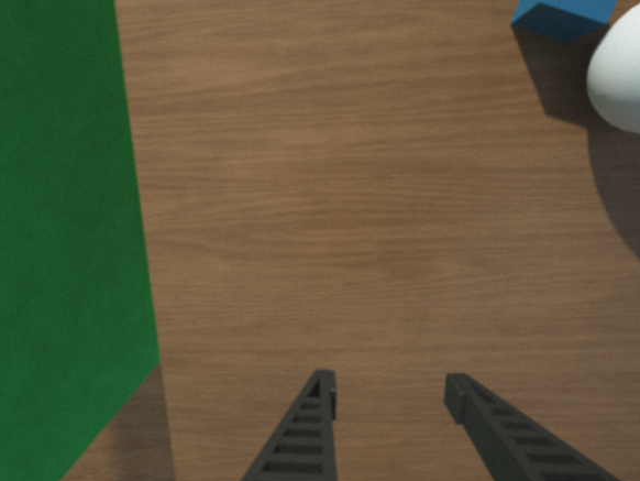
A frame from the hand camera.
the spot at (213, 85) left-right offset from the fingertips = left: 8.2cm
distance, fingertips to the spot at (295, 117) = 14.6cm
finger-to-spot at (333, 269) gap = 9.8cm
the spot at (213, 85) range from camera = 21.9cm
